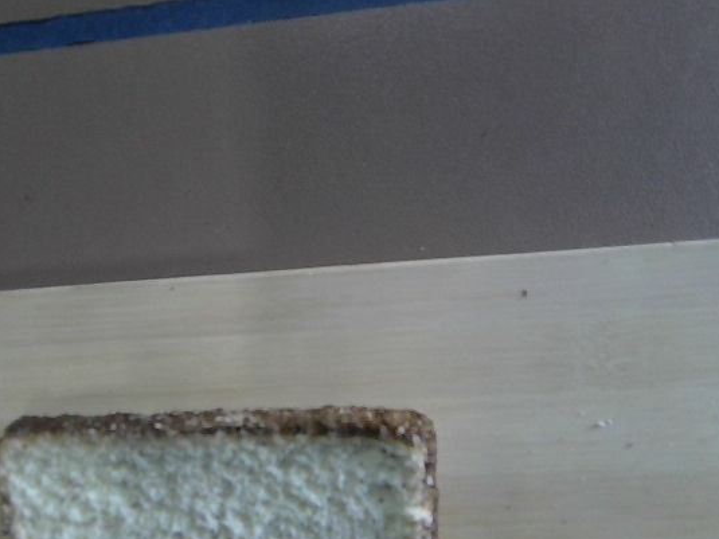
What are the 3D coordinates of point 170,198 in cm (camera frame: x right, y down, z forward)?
(-5.6, -2.1, 18.1)

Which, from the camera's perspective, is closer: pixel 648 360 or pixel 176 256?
pixel 648 360

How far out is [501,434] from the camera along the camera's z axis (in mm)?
158

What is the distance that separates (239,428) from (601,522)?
3.62 inches

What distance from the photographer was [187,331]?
0.550 ft

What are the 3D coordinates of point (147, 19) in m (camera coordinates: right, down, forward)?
(-0.064, -0.075, 0.186)

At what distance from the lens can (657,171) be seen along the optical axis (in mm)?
171

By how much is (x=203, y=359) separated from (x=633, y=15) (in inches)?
5.96

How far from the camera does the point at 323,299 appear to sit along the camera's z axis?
6.53 inches

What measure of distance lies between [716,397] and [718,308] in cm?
2.2

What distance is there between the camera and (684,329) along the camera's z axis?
15.7 cm

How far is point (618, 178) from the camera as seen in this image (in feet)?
0.563

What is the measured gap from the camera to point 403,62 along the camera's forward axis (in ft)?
0.586

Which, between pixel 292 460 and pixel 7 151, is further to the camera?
pixel 7 151

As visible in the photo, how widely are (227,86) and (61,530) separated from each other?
5.01 inches

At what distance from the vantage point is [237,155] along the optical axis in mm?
181

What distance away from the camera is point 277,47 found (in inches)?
7.17

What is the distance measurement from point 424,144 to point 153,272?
0.283ft

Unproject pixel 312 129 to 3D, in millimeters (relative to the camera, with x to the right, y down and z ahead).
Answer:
(-14, -40, 179)

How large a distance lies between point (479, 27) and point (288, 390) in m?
0.114
